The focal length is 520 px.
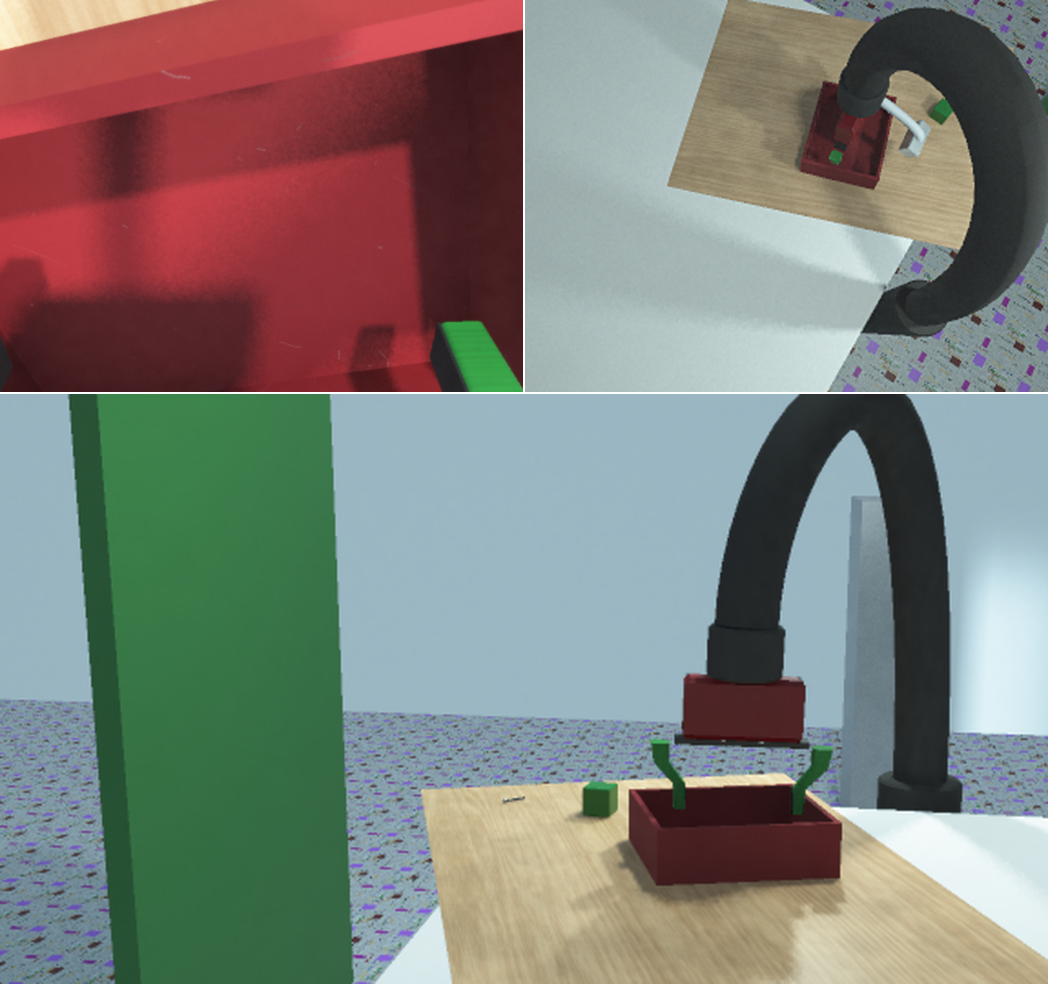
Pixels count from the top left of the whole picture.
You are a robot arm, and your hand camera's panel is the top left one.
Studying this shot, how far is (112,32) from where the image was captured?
116 millimetres

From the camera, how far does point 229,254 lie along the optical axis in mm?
157

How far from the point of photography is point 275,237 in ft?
0.504

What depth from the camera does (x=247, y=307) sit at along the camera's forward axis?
169 millimetres

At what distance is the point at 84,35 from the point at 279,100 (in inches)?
1.93

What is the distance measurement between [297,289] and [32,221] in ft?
0.274

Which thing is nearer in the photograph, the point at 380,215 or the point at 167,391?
the point at 380,215

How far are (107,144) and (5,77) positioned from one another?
1.60 inches

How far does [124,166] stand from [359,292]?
0.083m

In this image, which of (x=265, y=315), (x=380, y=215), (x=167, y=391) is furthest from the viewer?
(x=167, y=391)

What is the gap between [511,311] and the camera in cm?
12.6

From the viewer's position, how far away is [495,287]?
13.6 centimetres

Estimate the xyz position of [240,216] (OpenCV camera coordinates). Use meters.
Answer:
(-0.006, 0.006, 0.150)

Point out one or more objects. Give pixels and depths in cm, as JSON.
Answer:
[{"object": "bin", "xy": [251, 199], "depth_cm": 14.7}]

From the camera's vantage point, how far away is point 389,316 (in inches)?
6.69

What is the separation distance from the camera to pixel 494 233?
129 millimetres

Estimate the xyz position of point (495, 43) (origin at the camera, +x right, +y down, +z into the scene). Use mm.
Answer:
(48, -31, 106)

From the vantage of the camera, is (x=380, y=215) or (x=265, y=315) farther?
(x=265, y=315)
